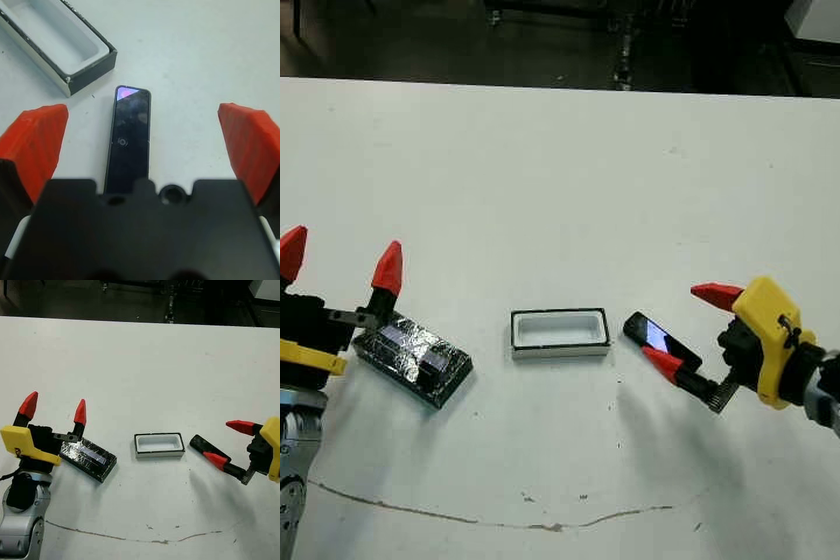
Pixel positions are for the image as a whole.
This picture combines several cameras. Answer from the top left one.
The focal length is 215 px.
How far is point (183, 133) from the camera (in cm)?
17.2
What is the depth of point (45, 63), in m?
0.149
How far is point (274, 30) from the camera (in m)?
0.251
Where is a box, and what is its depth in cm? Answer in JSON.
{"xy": [22, 39], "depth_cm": 15.2}
